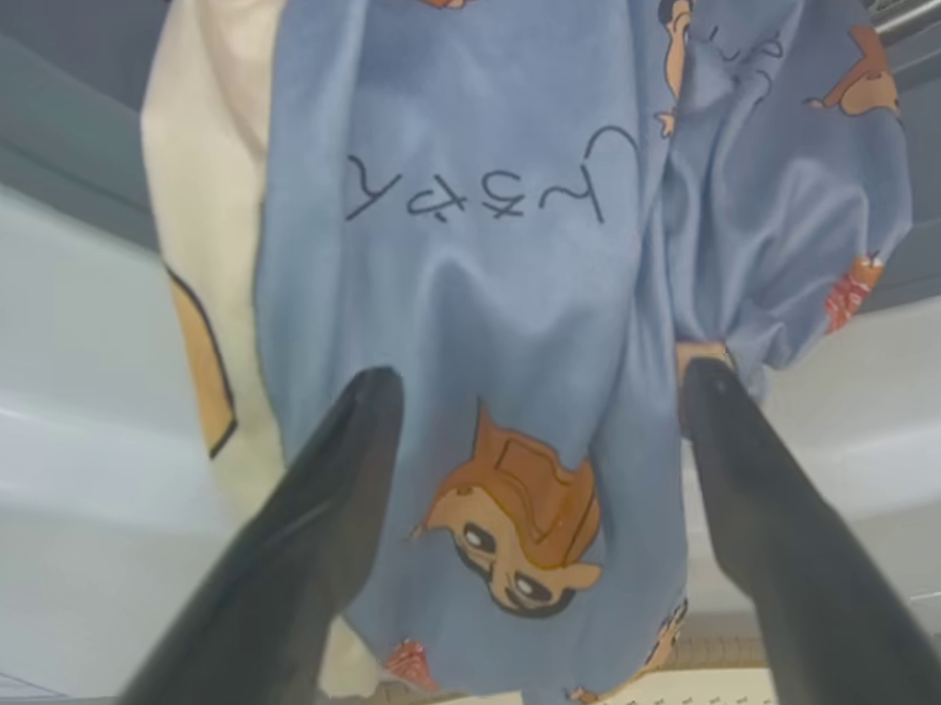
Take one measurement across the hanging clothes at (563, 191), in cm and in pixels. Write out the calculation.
Real size ≈ 14.5 cm
Edges: (175, 281), (897, 114)
Apparent size = √((897 - 175)² + (281 - 114)²) = 741 px
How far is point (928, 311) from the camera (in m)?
0.172
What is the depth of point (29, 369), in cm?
14.5
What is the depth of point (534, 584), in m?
0.143
